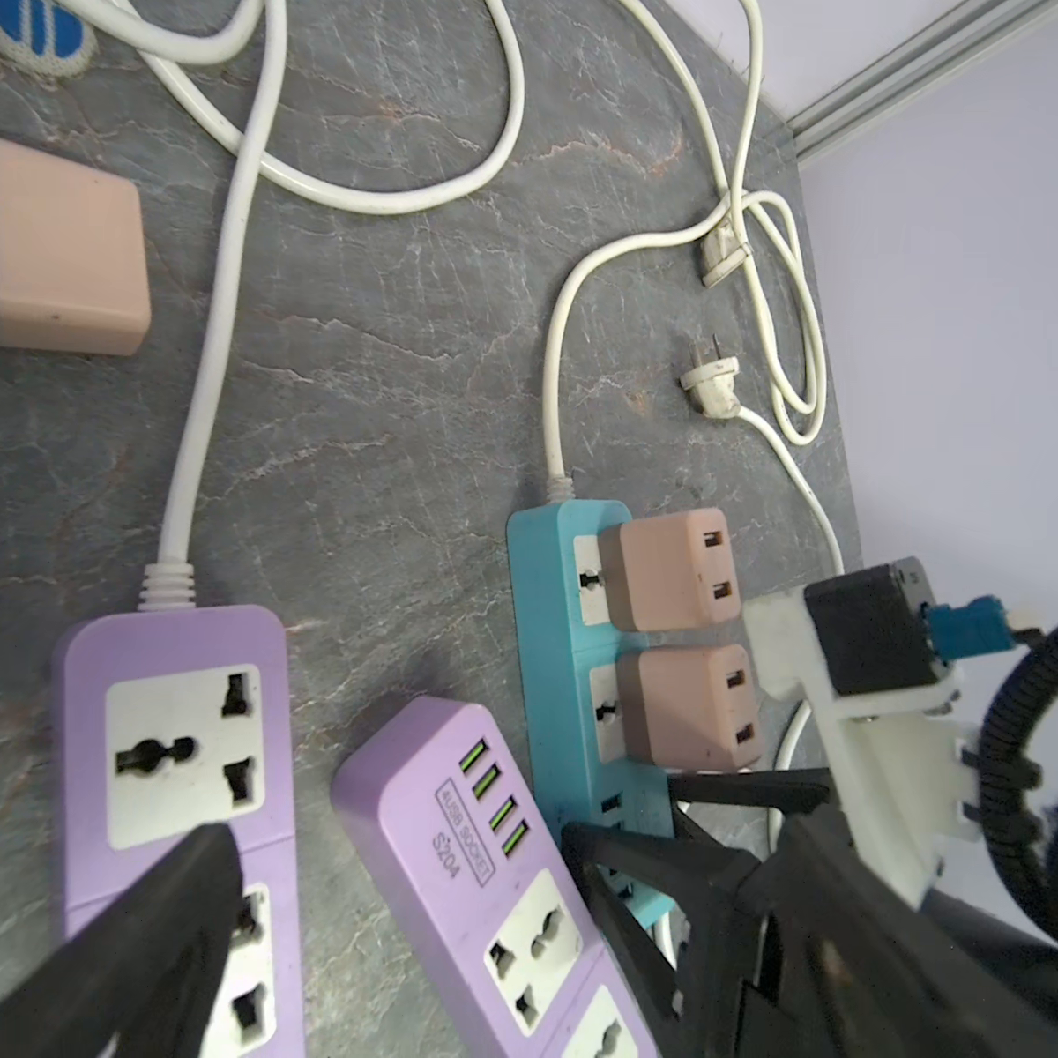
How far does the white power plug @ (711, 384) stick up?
I'd say 1.2 inches.
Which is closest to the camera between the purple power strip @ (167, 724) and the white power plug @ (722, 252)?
That would be the purple power strip.
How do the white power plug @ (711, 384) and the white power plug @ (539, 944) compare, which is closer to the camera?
It looks like the white power plug @ (539, 944) is nearer.
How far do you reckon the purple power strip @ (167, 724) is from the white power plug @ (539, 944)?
5.5 inches or so.
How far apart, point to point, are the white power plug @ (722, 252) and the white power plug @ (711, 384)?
Roughly 4.0 inches.
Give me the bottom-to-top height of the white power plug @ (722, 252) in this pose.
It stands 1.0 inches high.
